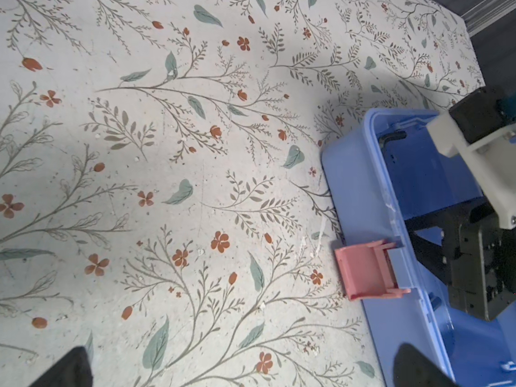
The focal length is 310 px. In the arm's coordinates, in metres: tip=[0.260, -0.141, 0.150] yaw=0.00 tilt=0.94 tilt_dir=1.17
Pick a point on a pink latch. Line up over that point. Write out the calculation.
Pink latch: at (363, 260)
Where the gripper would land: (141, 339)
Gap right in the picture ≈ 0.192 m
Gap up in the picture ≈ 0.058 m
Picture right, in the arm's axes = (cos(yaw), sin(yaw)) = (cos(0.00), sin(0.00)) = (1.000, 0.000)
Picture up, in the arm's axes = (-sin(yaw), cos(yaw)) = (0.000, 1.000)
Move = gap right × picture right + gap up × picture up = 0.192 × (1.000, 0.000) + 0.058 × (0.000, 1.000) = (0.192, 0.058) m
Goal = tip + move = (0.260, -0.141) + (0.192, 0.058) = (0.452, -0.083) m
Length of the move = √(0.192² + 0.058²) = 0.201 m
Already lined up (within 0.02 m)? 0.201 ≥ 0.02, so no
